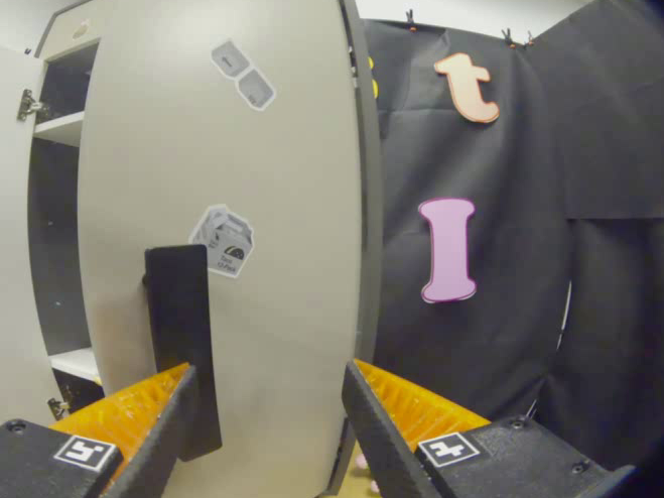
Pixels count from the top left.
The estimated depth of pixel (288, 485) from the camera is 12.6 in.
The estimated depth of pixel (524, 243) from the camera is 33.2 in.
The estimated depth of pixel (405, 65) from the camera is 34.7 in.
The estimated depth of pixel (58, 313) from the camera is 15.7 in.
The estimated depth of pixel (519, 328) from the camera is 33.6 in.
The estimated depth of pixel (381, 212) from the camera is 12.9 in.
